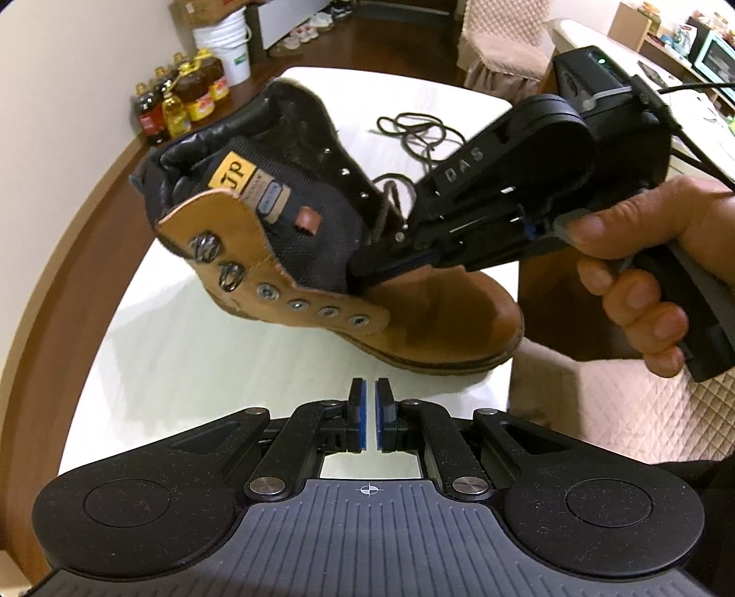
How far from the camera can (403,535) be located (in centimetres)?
5.0

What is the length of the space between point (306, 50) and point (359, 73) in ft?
6.087

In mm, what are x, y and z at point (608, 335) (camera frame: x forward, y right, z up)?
(1018, 865, -120)

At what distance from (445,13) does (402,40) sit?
105.7cm

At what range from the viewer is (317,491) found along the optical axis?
6.1 centimetres

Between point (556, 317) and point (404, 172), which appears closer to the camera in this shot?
point (404, 172)

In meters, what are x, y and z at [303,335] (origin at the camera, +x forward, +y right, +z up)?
(0.312, -0.060, -0.030)

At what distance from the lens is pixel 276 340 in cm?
31.0

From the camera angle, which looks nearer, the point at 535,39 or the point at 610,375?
the point at 610,375

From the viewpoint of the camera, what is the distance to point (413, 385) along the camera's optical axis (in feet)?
0.957

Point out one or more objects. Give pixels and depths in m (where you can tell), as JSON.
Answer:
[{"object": "tan leather boot", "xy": [437, 312]}, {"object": "covered chair", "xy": [500, 41], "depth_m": 1.198}, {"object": "white table", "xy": [183, 367], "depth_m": 0.291}, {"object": "white bucket", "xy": [225, 46], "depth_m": 1.329}]

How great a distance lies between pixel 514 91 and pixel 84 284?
6.490ft

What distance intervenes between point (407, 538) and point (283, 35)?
2.483m

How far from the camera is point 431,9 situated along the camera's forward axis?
7.808 feet

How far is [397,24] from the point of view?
2.158 m

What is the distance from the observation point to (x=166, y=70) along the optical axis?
1212 mm

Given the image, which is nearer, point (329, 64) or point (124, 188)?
point (124, 188)

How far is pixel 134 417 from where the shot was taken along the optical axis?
25.9 cm
